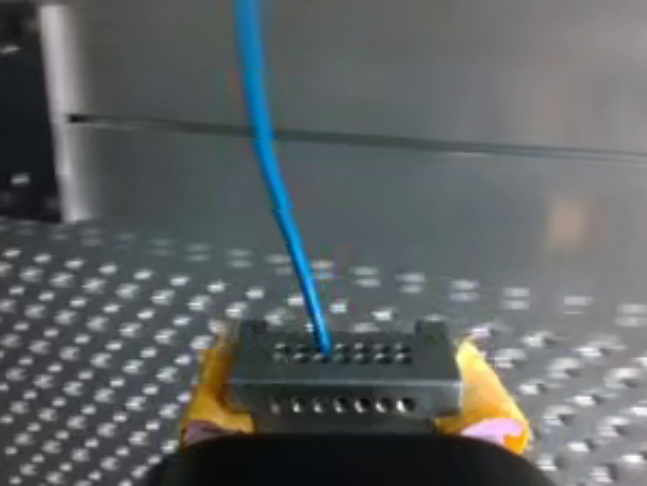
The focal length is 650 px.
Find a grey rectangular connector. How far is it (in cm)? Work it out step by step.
Location: (345, 365)
Edge pixels: (229, 377), (458, 377)
Apparent span = 458 - 229 = 229 px
Real span ≈ 4.0 cm
Depth = focal length × real span / apparent span = 650 × 4.0 / 229 = 11.4 cm
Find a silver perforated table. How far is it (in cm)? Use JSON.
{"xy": [630, 327], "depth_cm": 23.6}
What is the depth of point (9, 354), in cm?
36.0
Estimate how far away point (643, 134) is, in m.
0.22
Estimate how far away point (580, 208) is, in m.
0.23
